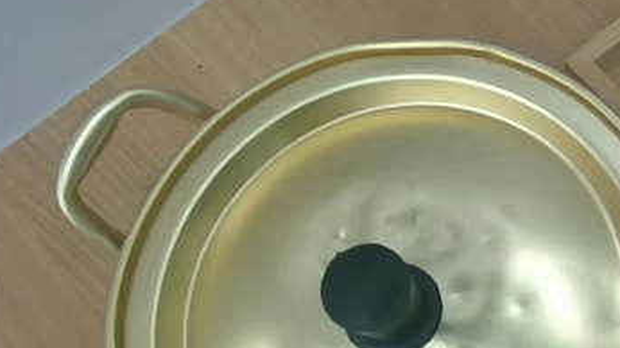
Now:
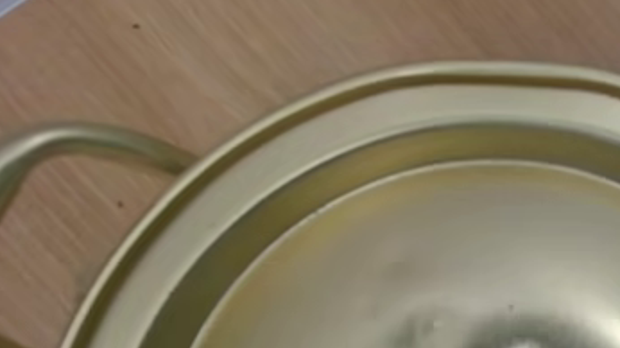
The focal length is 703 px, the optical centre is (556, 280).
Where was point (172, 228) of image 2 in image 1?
[205, 153]
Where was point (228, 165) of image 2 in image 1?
[238, 114]
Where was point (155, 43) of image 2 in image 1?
[212, 77]
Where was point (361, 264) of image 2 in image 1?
[319, 170]
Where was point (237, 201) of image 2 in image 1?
[243, 135]
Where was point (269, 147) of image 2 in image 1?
[263, 102]
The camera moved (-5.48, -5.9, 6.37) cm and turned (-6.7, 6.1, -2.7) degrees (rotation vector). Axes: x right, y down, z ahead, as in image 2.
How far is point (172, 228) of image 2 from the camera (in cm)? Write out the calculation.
Same point in image 1: (205, 153)
Lens distortion: small
Corrected for the turn = (205, 153) rotated by (6.7, -6.1, 2.7) degrees = (102, 35)
Shift in y = 35 - 228 = -193 px
Pixels from centre = 35 - 280 = -245 px
Depth = (focal length · move down - pixels from centre · move ahead) / shift = (703 · (-5.9) - (-245) · 6.37) / (-193) = (-4147.7 - (-1560.65)) / (-193) = -2587.05 / (-193) = 13.4 cm
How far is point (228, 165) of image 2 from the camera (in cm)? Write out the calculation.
Same point in image 1: (238, 114)
Lens distortion: small
Corrected for the turn = (238, 114) rotated by (6.7, -6.1, 2.7) degrees = (140, -7)
Shift in y = -7 - 165 = -172 px
Pixels from centre = -7 - 280 = -287 px
Depth = (focal length · move down - pixels from centre · move ahead) / shift = (703 · (-5.9) - (-287) · 6.37) / (-172) = (-4147.7 - (-1828.19)) / (-172) = -2319.51 / (-172) = 13.5 cm
